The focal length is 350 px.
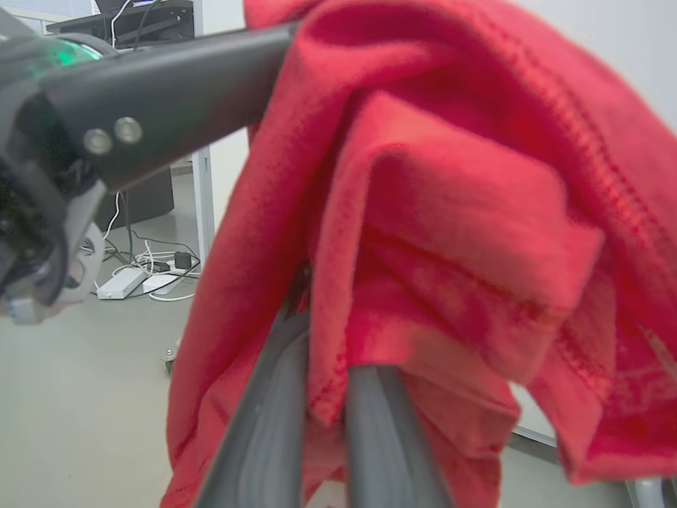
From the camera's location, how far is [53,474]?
599 millimetres

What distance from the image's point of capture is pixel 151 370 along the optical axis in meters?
0.869

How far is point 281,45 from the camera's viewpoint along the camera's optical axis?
7.1 centimetres

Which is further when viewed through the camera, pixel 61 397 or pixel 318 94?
pixel 61 397

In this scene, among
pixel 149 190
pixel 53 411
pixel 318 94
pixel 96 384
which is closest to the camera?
pixel 318 94

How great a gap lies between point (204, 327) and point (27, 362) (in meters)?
1.143

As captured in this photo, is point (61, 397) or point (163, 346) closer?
point (61, 397)

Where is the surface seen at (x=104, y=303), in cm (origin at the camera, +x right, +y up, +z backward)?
(-79.8, -16.7, -114.6)

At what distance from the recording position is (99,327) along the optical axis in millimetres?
1018

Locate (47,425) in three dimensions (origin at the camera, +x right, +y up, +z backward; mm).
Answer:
(-615, -364, -691)

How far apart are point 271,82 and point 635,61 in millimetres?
592

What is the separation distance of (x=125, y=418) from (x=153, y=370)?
154 millimetres

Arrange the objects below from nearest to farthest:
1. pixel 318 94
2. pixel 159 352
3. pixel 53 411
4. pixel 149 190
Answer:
pixel 318 94
pixel 53 411
pixel 159 352
pixel 149 190

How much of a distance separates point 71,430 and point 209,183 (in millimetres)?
612

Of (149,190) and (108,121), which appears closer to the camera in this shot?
(108,121)

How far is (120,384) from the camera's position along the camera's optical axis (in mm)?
813

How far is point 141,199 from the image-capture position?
6.122ft

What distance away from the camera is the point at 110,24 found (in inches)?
35.83

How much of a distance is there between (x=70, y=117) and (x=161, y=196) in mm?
2240

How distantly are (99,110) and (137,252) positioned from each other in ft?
5.372

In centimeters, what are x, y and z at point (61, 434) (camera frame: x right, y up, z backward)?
(-57.1, -37.3, -67.5)

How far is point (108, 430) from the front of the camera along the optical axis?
0.697 meters

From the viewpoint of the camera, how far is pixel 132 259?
140.3cm
